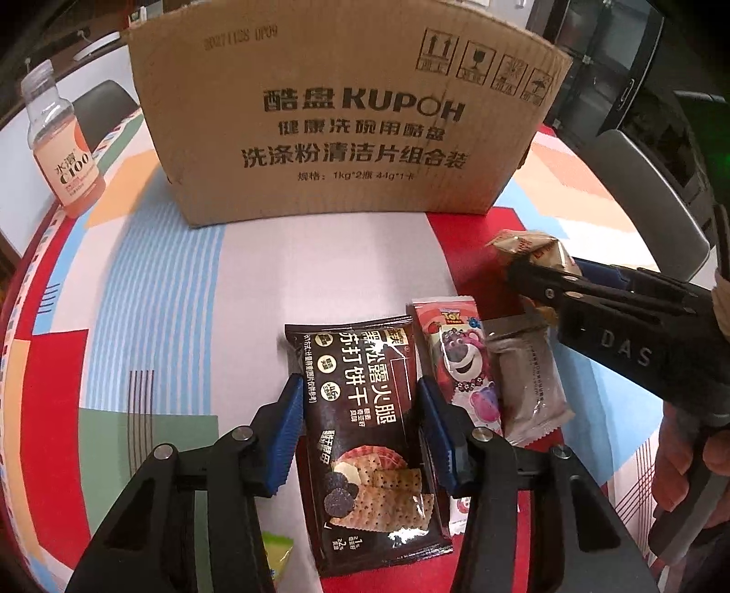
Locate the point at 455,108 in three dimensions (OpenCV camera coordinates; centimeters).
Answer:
(5.0, -10.7, 11.5)

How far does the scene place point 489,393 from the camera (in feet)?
0.411

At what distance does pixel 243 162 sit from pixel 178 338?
105mm

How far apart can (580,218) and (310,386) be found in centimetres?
33.5

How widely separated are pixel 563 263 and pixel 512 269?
3.1 centimetres

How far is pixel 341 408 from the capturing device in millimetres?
112

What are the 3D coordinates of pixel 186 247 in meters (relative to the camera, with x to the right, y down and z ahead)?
(-0.120, -0.043, 0.162)

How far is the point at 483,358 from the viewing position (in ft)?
0.438

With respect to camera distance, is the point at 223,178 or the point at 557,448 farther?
the point at 223,178

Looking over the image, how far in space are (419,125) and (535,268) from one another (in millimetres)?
98

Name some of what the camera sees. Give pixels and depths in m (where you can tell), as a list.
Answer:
- pink Toy Story packet [461,360]: 0.132 m
- large cardboard box [337,119]: 0.118 m
- juice bottle [59,146]
- dark cracker packet [365,438]: 0.107 m
- grey packet [524,378]: 0.119 m
- green packet [276,548]

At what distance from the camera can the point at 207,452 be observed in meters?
0.071

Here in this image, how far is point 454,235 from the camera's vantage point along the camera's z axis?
7.48 inches

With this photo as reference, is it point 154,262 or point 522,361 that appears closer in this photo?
point 522,361

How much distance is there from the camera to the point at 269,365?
13.4 centimetres

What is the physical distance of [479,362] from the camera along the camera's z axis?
0.132m

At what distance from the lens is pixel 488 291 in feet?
0.557

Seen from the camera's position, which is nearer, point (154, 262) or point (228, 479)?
point (228, 479)
